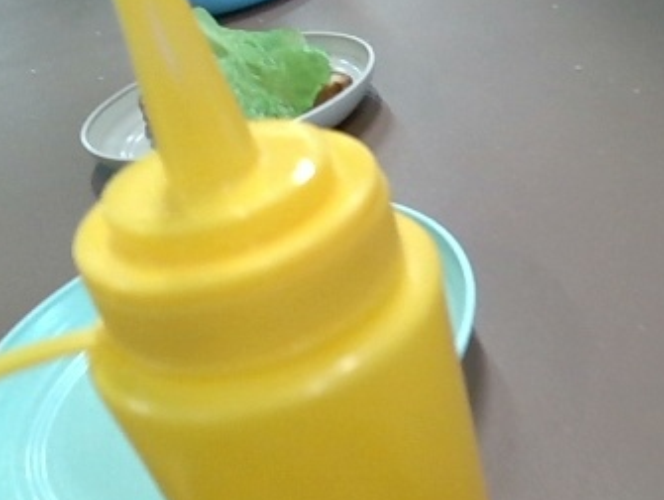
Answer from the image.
1. Which is nearest the camera out of point (x=201, y=487) and point (x=593, y=461)? Tell me briefly.
Point (x=201, y=487) is the nearer one.
2. Would you say point (x=373, y=308) is behind point (x=42, y=239), depth-wise, from the camera's view?
no
3. Is point (x=110, y=227) more distant from the camera than 12 centimetres?
no
4. Tell me the distance between the camera and point (x=274, y=207). Tell me briefly.
It's about 8 centimetres away.
